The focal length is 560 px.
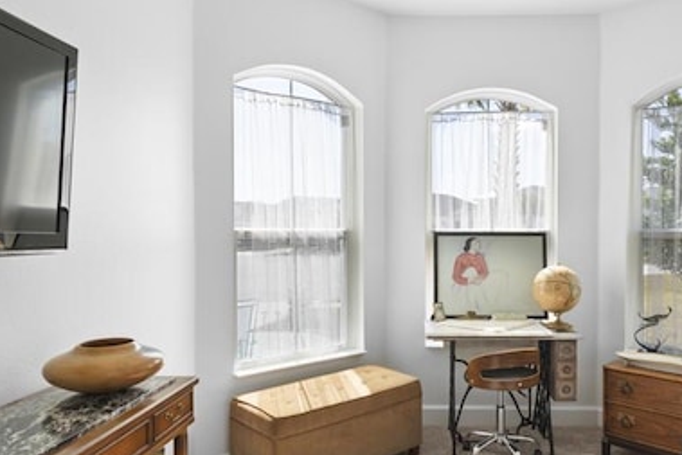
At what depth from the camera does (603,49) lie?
3728 mm

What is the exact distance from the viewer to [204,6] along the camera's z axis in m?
3.21

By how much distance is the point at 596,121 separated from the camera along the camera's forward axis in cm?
373

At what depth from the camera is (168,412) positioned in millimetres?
1814

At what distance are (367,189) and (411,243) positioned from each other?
1.59ft

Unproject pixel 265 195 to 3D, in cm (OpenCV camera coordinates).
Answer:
(-43, -18, 348)

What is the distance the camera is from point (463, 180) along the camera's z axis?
3940 mm

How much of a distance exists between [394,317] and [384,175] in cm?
101

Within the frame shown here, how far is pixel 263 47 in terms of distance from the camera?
11.2 feet

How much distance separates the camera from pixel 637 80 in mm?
3543

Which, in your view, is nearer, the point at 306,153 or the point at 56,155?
the point at 56,155

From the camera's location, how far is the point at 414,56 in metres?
3.98

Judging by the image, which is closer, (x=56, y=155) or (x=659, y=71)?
(x=56, y=155)

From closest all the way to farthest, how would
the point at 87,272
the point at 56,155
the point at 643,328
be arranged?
the point at 56,155 → the point at 87,272 → the point at 643,328

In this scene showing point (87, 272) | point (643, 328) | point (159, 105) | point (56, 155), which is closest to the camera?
point (56, 155)

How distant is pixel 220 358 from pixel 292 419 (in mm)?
636

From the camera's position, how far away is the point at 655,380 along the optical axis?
2870mm

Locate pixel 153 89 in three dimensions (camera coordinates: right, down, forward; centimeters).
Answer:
(-83, -62, 275)

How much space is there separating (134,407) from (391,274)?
2.47 metres

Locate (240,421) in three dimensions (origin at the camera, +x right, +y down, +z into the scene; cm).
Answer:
(-52, 104, 300)

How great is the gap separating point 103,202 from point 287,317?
147 centimetres

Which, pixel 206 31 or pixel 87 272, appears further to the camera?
pixel 206 31

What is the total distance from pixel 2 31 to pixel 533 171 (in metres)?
3.15
